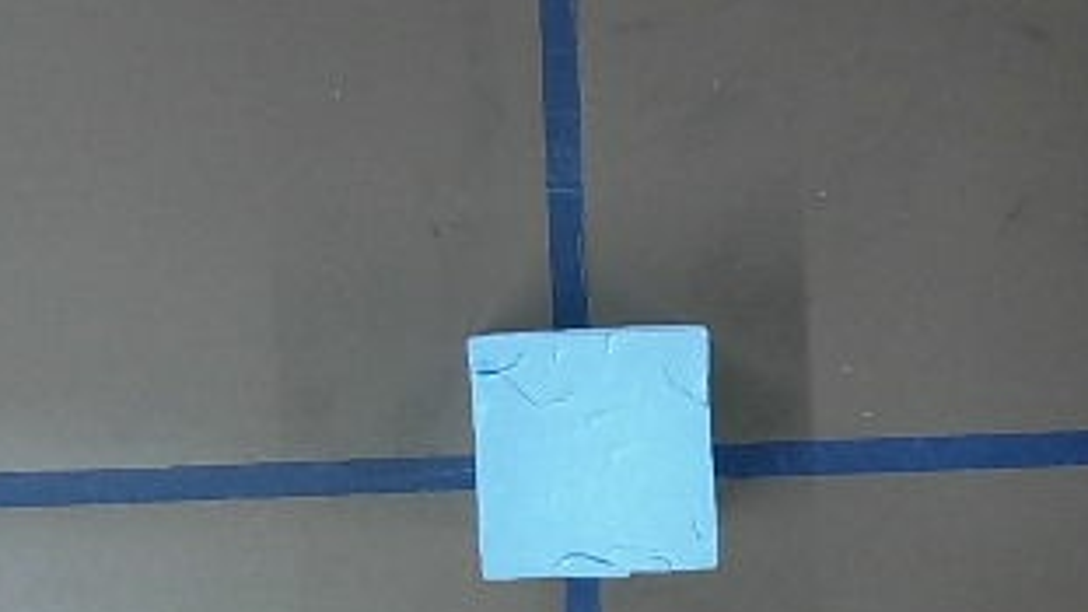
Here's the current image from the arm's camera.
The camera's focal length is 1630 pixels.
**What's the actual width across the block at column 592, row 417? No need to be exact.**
58mm

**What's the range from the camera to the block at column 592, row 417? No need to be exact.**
399mm

